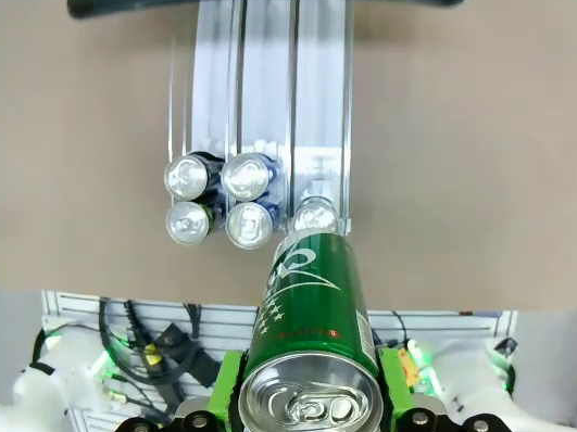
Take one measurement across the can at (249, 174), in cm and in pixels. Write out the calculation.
Real size: about 5.1 cm
Edge pixels: (233, 158), (266, 191)
Size in pixels = sqrt((266 - 233)^2 + (191 - 158)^2) = 47 px
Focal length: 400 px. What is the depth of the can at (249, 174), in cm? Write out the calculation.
Depth = focal length * real size / size in pixels = 400 * 5.1 / 47 = 43.4 cm
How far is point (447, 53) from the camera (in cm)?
51.2
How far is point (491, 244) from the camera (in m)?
0.577
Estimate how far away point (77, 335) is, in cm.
72.8
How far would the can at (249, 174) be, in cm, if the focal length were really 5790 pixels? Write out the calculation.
Depth = focal length * real size / size in pixels = 5790 * 5.1 / 47 = 628.3 cm
